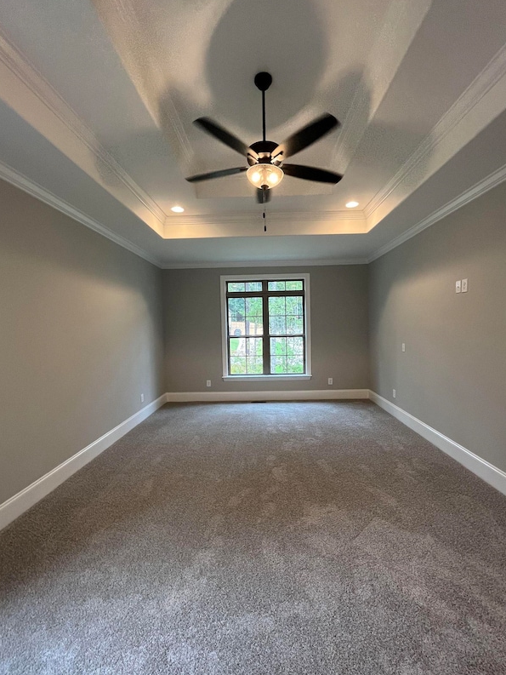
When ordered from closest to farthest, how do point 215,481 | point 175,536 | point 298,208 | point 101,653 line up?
point 101,653, point 175,536, point 215,481, point 298,208

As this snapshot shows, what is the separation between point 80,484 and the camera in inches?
105

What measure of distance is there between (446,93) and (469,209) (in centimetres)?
121

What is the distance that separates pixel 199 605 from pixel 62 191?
3.02m

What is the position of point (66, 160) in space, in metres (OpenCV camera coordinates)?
(-1.26, -1.19, 2.10)

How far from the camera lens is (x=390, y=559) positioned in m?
1.69

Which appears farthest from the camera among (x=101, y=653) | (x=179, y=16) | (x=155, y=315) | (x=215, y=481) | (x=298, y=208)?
(x=155, y=315)

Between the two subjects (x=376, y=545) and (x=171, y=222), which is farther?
(x=171, y=222)

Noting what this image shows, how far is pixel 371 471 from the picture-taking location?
2729 mm

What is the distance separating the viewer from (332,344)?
216 inches

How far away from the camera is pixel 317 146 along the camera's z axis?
2.68m

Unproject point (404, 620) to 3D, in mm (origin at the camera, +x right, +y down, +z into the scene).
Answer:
(668, 1249, 1332)

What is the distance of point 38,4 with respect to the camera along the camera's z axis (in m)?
1.34

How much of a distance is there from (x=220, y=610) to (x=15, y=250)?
103 inches

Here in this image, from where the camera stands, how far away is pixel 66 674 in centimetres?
116

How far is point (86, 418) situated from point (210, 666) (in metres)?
2.52

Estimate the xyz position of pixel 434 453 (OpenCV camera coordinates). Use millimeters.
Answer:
(1837, 1172, 3070)

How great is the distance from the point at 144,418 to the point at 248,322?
2.44m

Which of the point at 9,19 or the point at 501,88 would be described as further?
the point at 501,88

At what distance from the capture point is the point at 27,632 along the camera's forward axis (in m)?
1.34

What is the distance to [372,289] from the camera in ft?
17.2

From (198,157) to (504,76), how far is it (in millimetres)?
2231

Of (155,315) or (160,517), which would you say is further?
(155,315)
